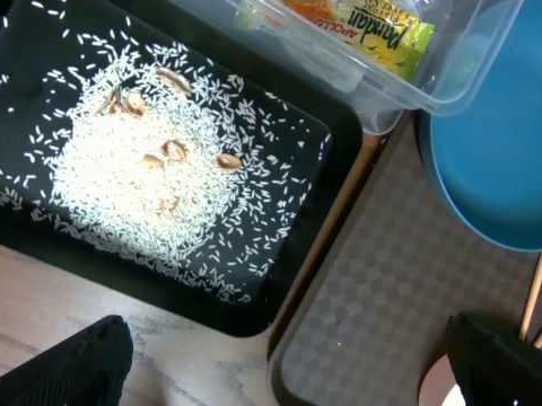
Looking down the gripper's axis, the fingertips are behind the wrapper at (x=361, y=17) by 22 cm.
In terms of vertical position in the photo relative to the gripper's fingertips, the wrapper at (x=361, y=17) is further up.
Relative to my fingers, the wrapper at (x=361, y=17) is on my right.
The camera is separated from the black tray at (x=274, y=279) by 30 cm.
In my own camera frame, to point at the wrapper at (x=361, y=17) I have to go up.
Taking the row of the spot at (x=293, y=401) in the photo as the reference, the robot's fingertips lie above it.
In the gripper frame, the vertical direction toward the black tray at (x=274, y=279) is down.
